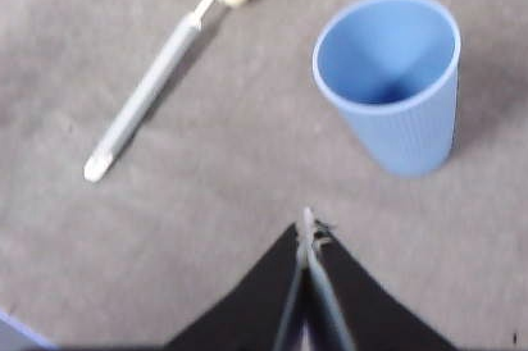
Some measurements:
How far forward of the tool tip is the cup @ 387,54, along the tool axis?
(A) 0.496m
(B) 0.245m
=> (B) 0.245m
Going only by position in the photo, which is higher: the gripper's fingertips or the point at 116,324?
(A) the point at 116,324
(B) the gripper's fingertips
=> (B) the gripper's fingertips
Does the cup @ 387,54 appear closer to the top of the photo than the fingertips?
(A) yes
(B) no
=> (A) yes
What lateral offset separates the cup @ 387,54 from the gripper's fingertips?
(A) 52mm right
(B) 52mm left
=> (A) 52mm right
